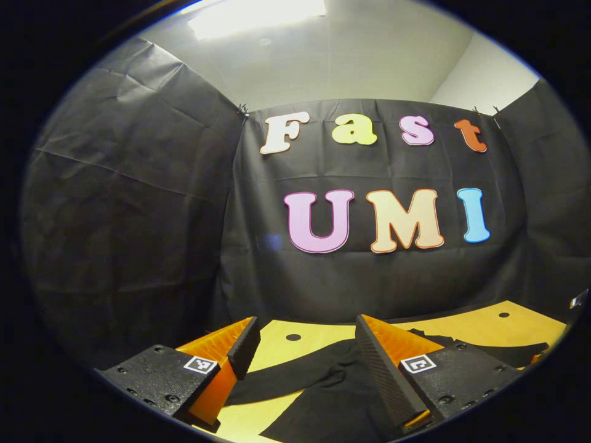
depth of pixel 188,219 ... 0.715 metres.
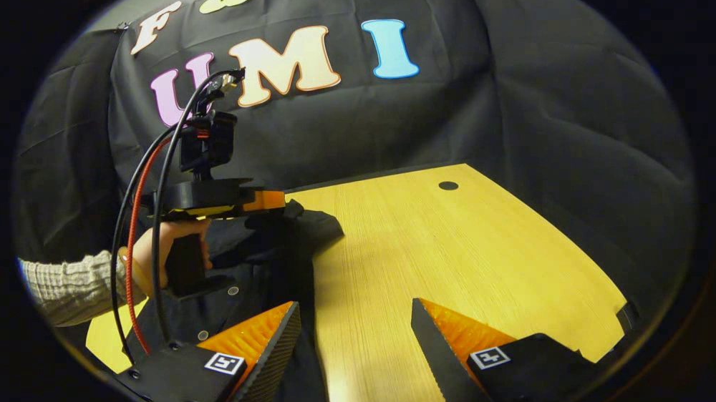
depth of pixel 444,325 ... 0.098 metres.
